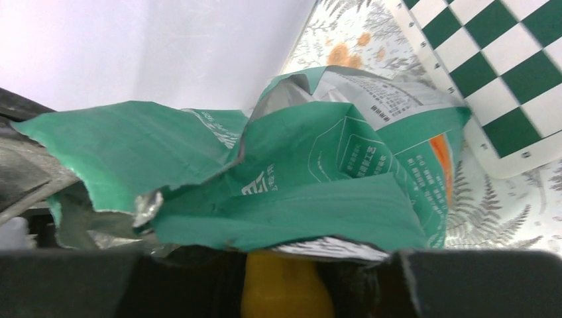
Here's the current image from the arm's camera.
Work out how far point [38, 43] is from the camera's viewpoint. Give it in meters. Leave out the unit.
0.473
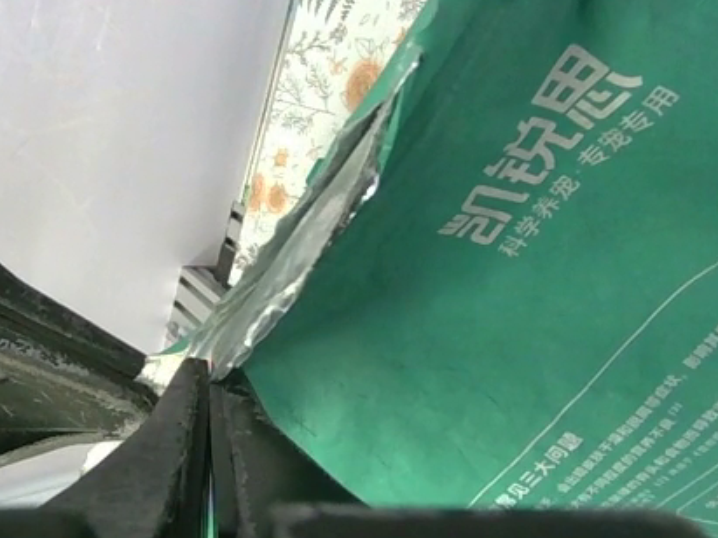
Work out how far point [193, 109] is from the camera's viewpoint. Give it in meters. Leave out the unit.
0.775
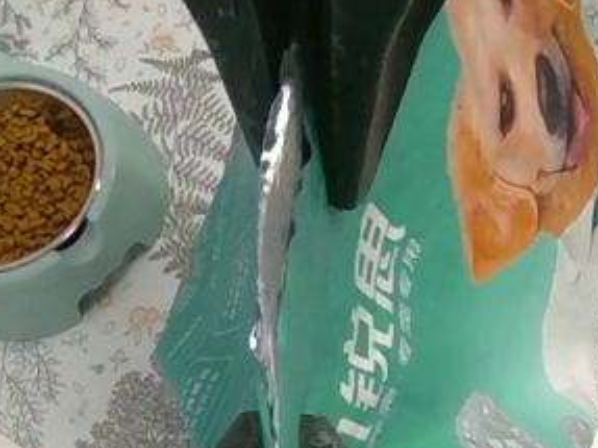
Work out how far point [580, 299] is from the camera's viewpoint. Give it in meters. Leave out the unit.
0.296
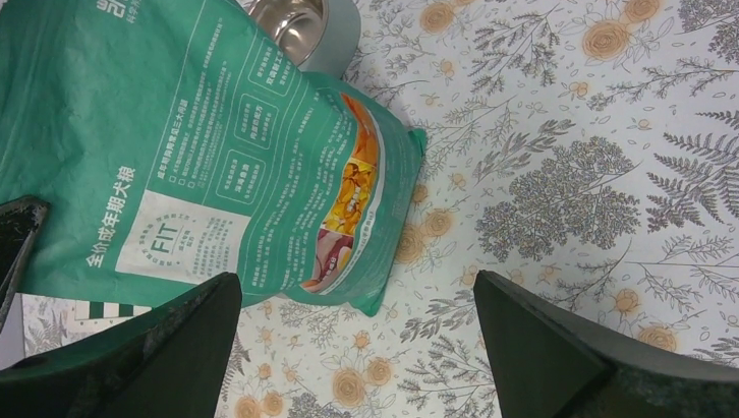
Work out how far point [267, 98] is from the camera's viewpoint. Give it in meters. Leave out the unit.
0.290
